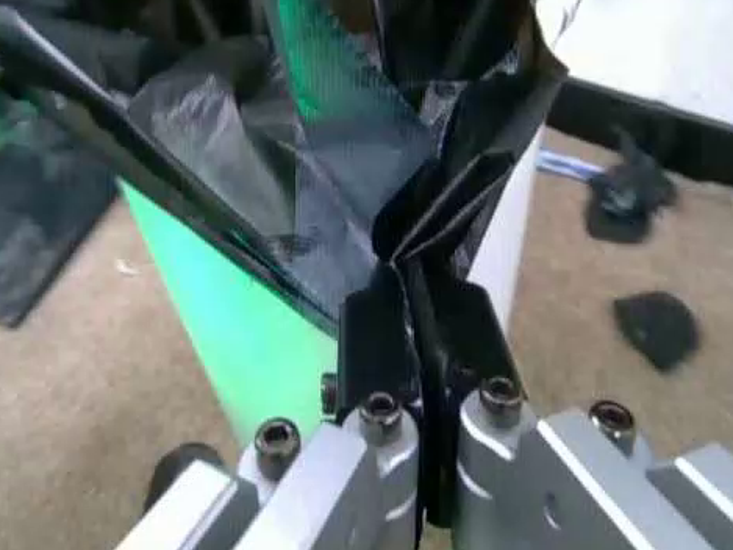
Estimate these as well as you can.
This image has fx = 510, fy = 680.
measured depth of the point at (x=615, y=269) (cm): 48.4
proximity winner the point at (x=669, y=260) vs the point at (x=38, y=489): point at (x=38, y=489)
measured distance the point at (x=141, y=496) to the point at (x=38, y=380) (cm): 16.8
